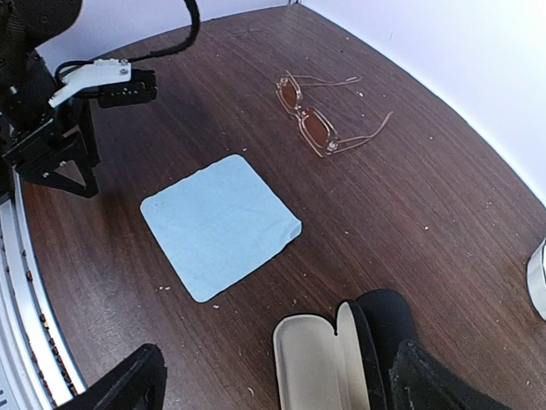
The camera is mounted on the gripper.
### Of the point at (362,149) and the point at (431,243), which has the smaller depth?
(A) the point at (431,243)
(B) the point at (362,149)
(A) the point at (431,243)

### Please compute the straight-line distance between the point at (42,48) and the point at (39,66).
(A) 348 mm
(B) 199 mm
(A) 348 mm

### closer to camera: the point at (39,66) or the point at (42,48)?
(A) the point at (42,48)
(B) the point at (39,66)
(B) the point at (39,66)

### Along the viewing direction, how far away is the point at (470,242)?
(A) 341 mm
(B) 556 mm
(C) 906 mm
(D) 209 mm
(A) 341 mm

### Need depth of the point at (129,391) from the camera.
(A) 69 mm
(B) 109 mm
(A) 69 mm

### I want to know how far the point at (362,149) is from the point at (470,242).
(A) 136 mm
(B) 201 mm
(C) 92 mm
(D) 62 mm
(B) 201 mm

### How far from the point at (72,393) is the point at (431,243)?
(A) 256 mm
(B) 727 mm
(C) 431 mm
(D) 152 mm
(C) 431 mm

